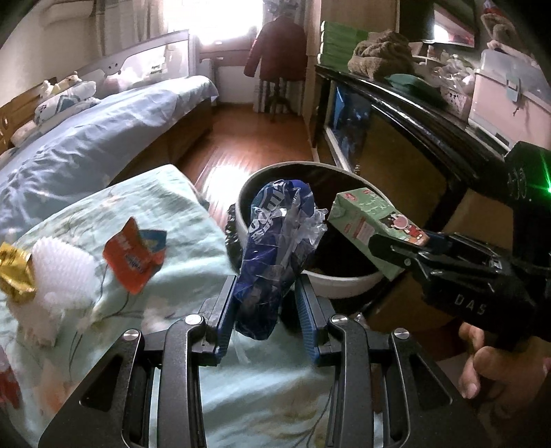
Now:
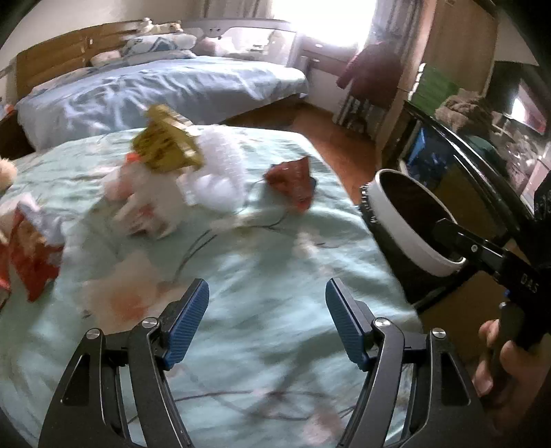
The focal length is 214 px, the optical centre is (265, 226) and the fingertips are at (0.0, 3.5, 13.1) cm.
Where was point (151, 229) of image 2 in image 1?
[44, 343]
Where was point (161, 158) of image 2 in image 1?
[14, 294]
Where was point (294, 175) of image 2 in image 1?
[122, 249]
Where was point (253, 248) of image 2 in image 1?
[109, 340]
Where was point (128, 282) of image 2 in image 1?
[49, 385]
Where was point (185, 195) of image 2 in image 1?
[50, 308]
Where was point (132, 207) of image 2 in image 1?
[26, 330]
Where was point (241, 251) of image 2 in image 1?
[101, 345]
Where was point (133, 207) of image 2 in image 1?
[26, 330]
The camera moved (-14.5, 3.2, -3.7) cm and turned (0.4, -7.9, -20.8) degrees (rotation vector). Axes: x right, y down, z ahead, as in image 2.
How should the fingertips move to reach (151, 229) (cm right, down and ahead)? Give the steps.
Same point in image 1: (44, 343)
Lens distortion: too large to triangulate
Depth ~ 16.8 cm
Right of the camera ~ -9.9 cm
Down from the camera ~ 0.2 cm
Offset = (right, down, depth) - fingertips = (-9.9, 0.2, 16.8) - (0.0, 3.5, 13.1) = (-9.9, -3.3, 3.7) cm
Between the fingers? no
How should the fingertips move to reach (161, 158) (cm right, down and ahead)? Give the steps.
Same point in image 1: (14, 294)
Lens distortion: too large to triangulate
Depth ~ 14.6 cm
Right of the camera ~ -8.1 cm
Down from the camera ~ -5.3 cm
Offset = (right, down, depth) - fingertips = (-8.1, -5.3, 14.6) - (0.0, 3.5, 13.1) = (-8.1, -8.8, 1.5) cm
Between the fingers? no
